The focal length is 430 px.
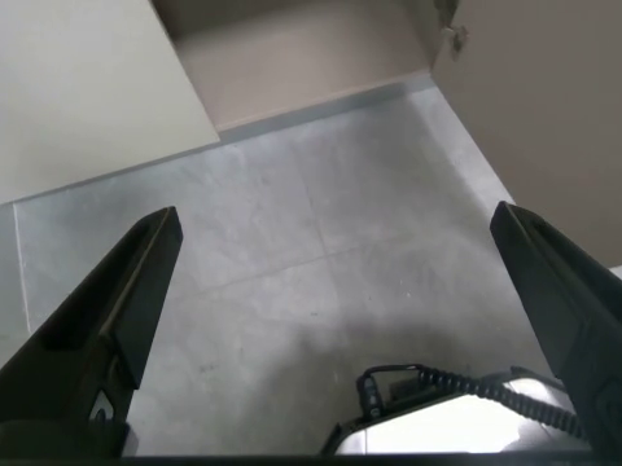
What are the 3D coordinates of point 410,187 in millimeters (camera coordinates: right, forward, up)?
(187, 803, 87)

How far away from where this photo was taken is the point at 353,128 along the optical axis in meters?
0.828

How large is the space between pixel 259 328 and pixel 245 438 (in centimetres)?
17.9

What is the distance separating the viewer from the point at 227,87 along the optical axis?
693 millimetres

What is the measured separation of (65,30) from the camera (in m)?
0.414

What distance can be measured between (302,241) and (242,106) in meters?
0.257

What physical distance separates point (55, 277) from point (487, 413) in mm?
732

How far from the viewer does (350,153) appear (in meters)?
0.816

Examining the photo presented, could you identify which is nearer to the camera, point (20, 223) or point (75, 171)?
point (75, 171)

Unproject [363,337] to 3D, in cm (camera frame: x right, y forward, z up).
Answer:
(8.8, 71.5, -17.9)

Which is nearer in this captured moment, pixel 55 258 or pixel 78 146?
pixel 78 146

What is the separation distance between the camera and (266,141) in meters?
0.820

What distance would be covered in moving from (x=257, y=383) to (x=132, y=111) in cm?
46.6

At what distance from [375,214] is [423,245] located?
10.4 cm

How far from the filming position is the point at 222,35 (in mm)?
716

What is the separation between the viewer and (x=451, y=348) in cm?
70.5

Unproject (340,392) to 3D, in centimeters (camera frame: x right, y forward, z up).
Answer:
(4.7, 69.2, -26.6)

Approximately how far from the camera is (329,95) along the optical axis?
689 mm

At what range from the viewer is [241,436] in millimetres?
680

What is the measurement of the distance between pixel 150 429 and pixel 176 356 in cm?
12.4

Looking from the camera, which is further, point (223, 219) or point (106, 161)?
point (223, 219)
